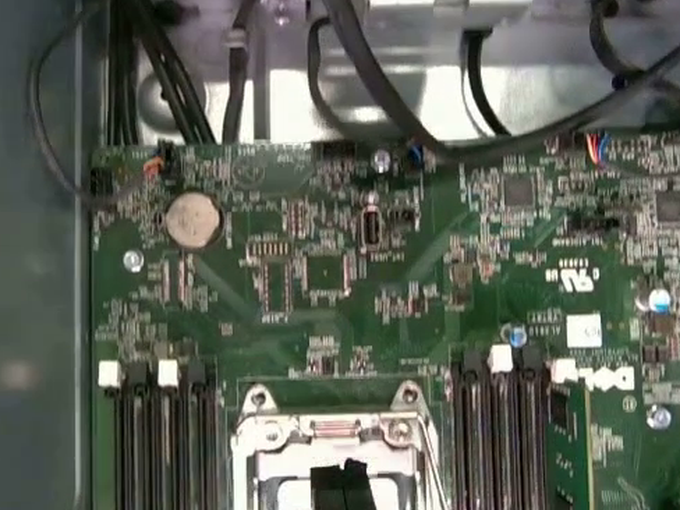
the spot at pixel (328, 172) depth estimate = 211 mm
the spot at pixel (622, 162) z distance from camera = 217 mm
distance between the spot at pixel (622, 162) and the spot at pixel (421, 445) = 131 mm
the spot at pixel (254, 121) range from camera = 226 mm
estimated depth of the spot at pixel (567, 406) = 187 mm
